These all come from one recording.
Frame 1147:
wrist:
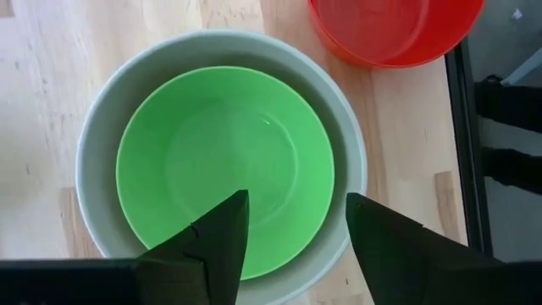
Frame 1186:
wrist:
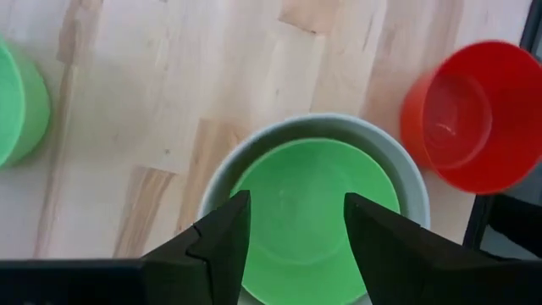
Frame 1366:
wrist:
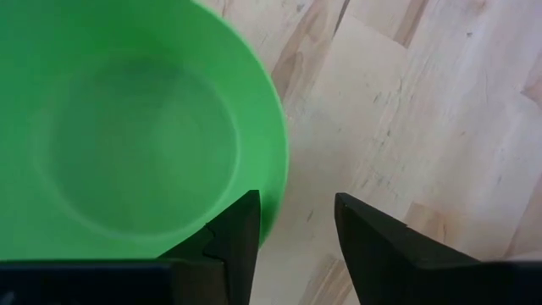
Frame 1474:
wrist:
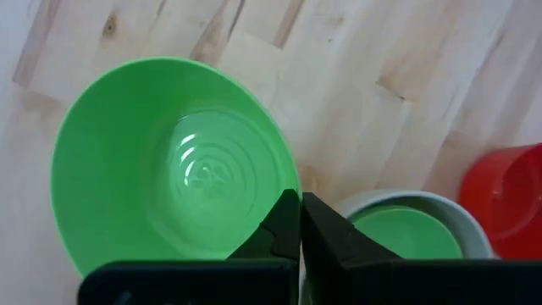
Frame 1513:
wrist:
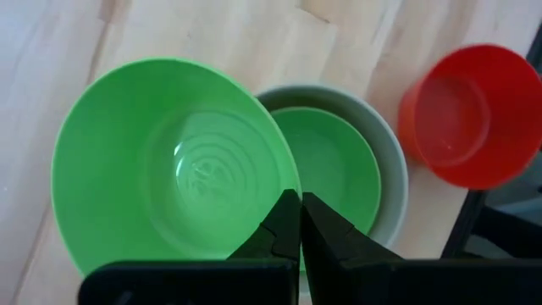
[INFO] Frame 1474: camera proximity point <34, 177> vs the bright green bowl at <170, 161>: The bright green bowl at <170, 161>
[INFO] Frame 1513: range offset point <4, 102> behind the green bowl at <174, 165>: 3.1 inches
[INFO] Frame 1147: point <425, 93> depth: 8.7 inches
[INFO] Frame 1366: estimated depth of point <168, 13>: 3.9 inches
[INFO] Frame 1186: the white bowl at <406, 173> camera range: 7.2 inches
